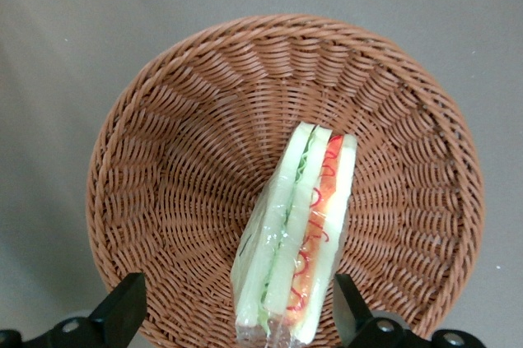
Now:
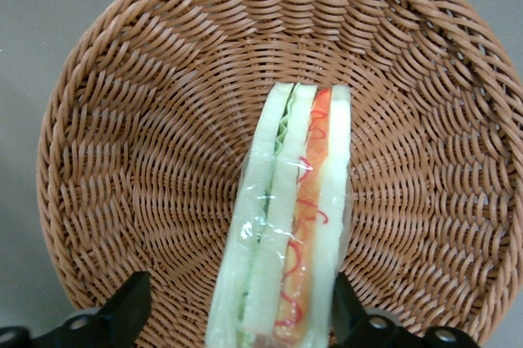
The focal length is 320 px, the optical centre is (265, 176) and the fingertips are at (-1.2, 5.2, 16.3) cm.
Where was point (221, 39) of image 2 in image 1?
[262, 75]
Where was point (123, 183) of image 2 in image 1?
[154, 174]
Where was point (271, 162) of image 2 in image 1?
[292, 188]
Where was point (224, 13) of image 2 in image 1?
[271, 60]
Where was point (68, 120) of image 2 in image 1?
[129, 119]
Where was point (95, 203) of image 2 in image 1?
[130, 188]
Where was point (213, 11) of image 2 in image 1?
[264, 57]
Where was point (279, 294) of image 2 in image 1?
[290, 288]
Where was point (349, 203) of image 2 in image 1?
[344, 229]
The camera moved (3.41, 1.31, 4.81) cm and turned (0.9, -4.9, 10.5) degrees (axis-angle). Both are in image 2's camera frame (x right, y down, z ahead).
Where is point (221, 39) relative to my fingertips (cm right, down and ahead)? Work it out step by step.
Match in image 1: (262, 75)
Lens distortion: small
With the camera's turn undone = (262, 75) rotated by (-0.9, 4.9, -10.5) degrees = (271, 80)
Disparity in x = 271 - 221 = 50 px
Pixels from centre = 271 - 265 = 6 px
Depth = (focal length · move right - pixels from centre · move ahead) / disparity = (320 · 3.41 - 6 · 4.81) / 50 = (1091.2 - 28.86) / 50 = 1062.34 / 50 = 21.2 cm
Right of the camera = (x - centre x) · depth / focal length = (221 - 265) · 21.2 / 320 = -2.9 cm
Down from the camera = (y - centre y) · depth / focal length = (39 - 176) · 21.2 / 320 = -9.1 cm
Offset = (right, down, depth) - fingertips = (-2.9, -9.1, 21.2) - (-1.2, 5.2, 16.3) = (-1.7, -14.3, 4.9) cm
Would closing now pinch that exact spot? no
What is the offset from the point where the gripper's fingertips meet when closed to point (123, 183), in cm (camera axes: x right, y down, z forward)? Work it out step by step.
Match in image 1: (154, 174)
Lens distortion: small
With the camera's turn undone = (154, 174) rotated by (-0.9, 4.9, -10.5) degrees = (186, 196)
Disparity in x = 186 - 123 = 63 px
Pixels from centre = 186 - 265 = -79 px
Depth = (focal length · move right - pixels from centre · move ahead) / disparity = (320 · 3.41 - (-79) · 4.81) / 63 = (1091.2 - (-379.99)) / 63 = 1471.19 / 63 = 23.4 cm
Right of the camera = (x - centre x) · depth / focal length = (123 - 265) · 23.4 / 320 = -10.4 cm
Down from the camera = (y - centre y) · depth / focal length = (183 - 176) · 23.4 / 320 = 0.5 cm
Offset = (right, down, depth) - fingertips = (-10.4, 0.5, 23.4) - (-1.2, 5.2, 16.3) = (-9.2, -4.7, 7.1) cm
Would closing now pinch that exact spot? no
